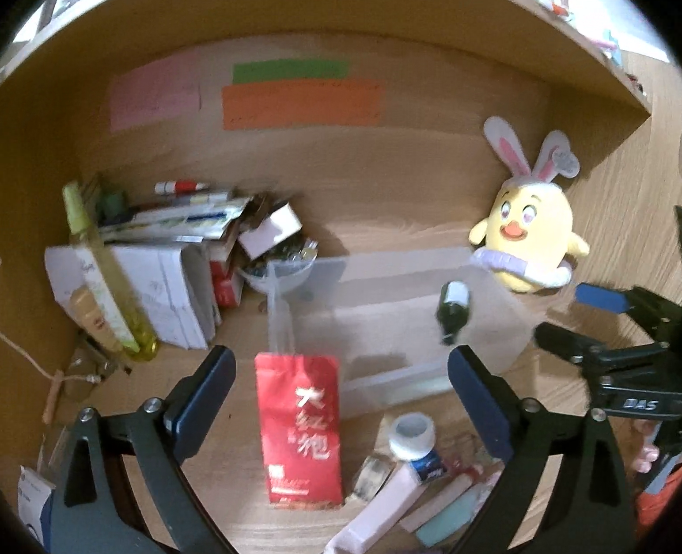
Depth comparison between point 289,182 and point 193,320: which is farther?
Point 289,182.
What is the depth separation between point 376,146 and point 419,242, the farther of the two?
About 103 mm.
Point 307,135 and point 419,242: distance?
About 250 mm.
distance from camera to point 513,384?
About 247 mm.
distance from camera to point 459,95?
About 302 mm.
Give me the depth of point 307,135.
About 316 mm.
